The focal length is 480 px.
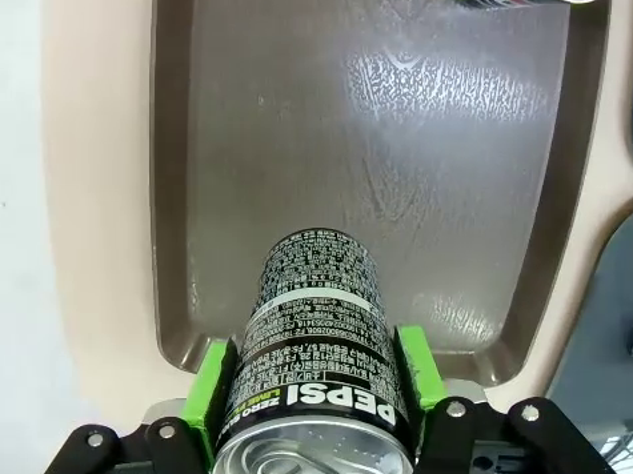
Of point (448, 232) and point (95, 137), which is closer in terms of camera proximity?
point (95, 137)

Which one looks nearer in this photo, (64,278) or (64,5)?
(64,5)

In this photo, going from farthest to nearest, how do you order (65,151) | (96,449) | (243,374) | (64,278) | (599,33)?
(64,278)
(65,151)
(599,33)
(243,374)
(96,449)

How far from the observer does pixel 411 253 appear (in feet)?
1.122

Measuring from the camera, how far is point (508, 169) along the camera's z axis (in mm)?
318

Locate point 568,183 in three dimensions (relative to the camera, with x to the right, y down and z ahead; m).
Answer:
(0.177, -0.036, 0.307)

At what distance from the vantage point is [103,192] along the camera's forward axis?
0.321 m

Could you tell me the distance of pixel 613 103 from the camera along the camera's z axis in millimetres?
301

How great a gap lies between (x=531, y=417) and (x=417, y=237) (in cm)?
23.8

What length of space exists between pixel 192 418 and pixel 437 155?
0.251m

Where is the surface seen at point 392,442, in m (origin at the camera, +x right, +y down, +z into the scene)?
(0.018, 0.047, 0.103)

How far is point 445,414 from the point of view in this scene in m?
0.107

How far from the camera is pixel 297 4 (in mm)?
272

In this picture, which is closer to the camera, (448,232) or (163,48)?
(163,48)

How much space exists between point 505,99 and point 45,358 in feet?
4.927

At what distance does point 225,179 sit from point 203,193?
19 millimetres

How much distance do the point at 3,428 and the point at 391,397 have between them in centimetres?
197.5

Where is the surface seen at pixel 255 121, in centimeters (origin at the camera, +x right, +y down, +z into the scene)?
(-3.9, -7.4, 30.2)

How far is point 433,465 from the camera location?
9.1 cm

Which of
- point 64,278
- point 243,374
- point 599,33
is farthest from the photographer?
point 64,278

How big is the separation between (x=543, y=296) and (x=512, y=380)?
7.6cm

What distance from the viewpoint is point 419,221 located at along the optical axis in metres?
0.332

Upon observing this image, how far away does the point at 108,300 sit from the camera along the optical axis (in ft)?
1.175
